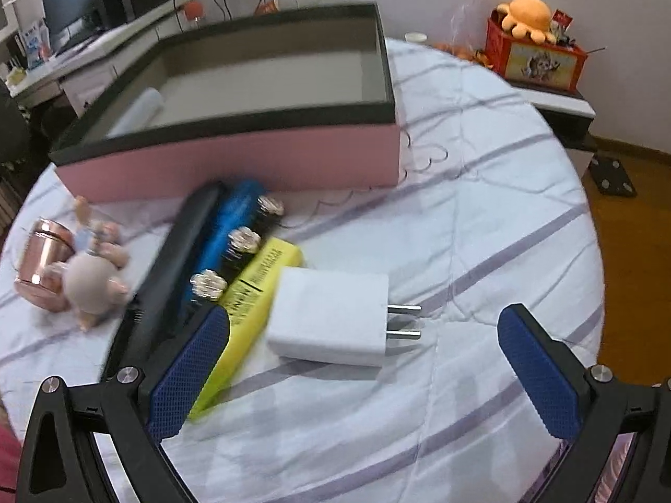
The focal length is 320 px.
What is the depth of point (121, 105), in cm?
25.6
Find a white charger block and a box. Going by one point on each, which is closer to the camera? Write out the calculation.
White charger block: pixel (325, 315), depth: about 12.7 cm
Box: pixel (551, 66), depth: about 84.3 cm
Comparison: 12.7 < 84.3
Closer to the camera: white charger block
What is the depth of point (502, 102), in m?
0.26
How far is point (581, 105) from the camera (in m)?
0.84
